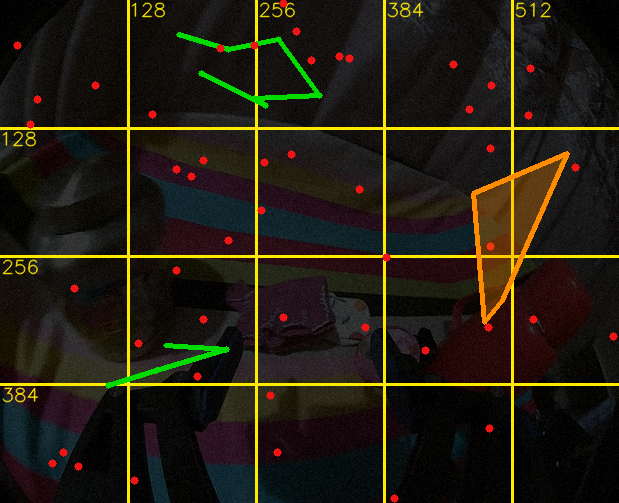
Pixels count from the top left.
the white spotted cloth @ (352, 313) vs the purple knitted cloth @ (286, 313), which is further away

the white spotted cloth

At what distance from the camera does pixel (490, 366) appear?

around 6.7 inches

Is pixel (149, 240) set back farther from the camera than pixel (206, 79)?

no

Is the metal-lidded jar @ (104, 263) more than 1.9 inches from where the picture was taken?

yes

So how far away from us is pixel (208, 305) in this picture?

around 10.1 inches

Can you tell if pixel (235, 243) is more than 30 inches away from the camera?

no

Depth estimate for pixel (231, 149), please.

around 14.3 inches

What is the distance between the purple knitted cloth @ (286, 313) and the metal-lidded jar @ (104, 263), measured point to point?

around 6.2 inches

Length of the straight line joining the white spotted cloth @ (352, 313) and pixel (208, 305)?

around 6.6 inches

